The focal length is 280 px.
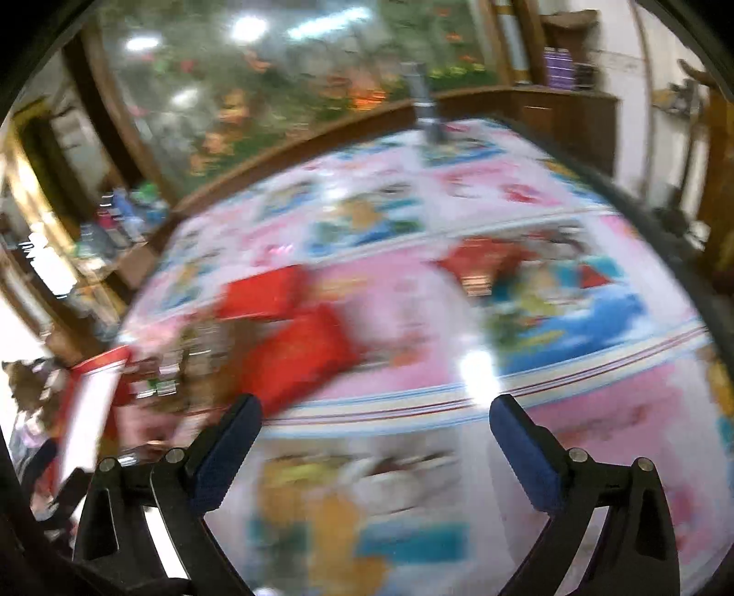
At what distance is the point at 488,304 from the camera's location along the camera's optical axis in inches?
6.62

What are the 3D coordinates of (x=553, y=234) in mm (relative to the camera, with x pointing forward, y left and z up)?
(188, -144, 66)

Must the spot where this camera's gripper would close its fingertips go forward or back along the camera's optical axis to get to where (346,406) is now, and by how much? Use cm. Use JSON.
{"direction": "forward", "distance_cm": 2.6}

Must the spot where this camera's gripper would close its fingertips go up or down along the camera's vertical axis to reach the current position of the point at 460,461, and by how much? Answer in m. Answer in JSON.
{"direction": "down", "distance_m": 0.032}

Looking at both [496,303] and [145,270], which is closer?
[496,303]

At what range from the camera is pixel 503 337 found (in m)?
0.151

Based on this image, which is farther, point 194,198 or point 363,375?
point 194,198

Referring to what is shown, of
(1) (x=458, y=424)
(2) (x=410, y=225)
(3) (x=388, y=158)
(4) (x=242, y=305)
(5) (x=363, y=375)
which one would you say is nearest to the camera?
(1) (x=458, y=424)

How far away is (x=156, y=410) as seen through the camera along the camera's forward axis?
0.174 metres

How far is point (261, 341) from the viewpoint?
191 millimetres

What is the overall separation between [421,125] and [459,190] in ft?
0.680

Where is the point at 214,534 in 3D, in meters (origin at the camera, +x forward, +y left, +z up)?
(0.116, 0.101, -0.138)

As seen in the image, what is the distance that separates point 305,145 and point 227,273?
995mm

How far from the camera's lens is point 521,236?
0.197 m

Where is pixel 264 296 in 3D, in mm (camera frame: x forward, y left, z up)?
(224, 92, 16)

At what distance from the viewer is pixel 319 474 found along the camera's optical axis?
0.132 m

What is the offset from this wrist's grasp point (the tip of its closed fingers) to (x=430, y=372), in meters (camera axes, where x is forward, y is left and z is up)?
(0.024, -0.030, 0.005)

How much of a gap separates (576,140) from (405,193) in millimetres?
1252

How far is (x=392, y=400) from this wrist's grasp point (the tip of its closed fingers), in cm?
2.4

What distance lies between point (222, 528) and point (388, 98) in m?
1.381

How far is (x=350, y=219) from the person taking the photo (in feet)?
0.966

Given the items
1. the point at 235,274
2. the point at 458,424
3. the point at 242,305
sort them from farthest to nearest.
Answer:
the point at 235,274 → the point at 242,305 → the point at 458,424

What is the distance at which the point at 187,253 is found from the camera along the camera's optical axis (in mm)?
445

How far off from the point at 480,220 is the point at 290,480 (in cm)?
24.3

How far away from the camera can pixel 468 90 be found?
2.874ft
